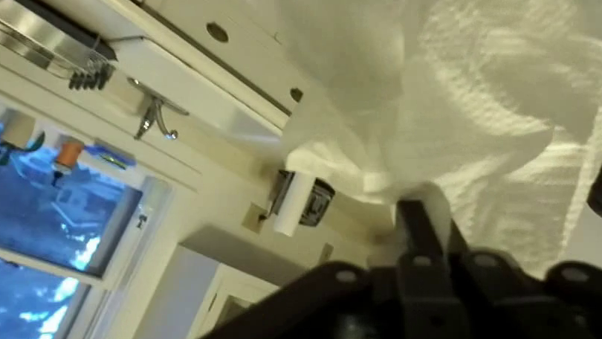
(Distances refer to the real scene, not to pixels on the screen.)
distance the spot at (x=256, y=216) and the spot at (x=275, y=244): My estimate is 0.7 feet.
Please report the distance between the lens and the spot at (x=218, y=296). It's roughly 7.4 feet from the lens.
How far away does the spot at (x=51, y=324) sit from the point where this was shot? It's roughly 7.8 feet from the lens.
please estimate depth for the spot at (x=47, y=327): It's roughly 7.8 feet from the lens.
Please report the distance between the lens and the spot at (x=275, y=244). I'd estimate 8.7 feet.
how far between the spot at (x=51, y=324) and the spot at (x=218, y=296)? It comes to 2.5 feet.
